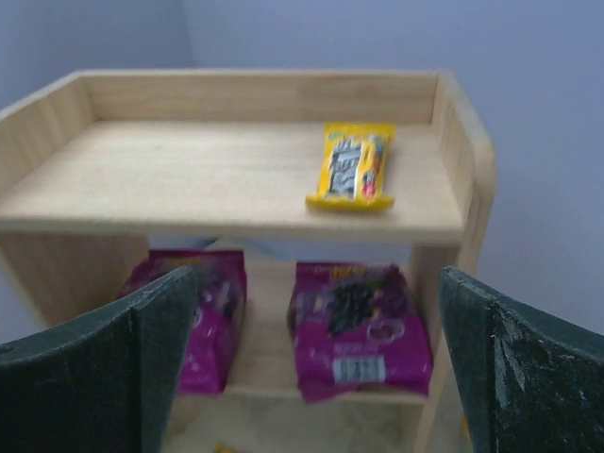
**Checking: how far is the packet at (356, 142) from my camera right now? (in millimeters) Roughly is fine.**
352 mm

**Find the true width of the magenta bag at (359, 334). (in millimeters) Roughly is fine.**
131 mm

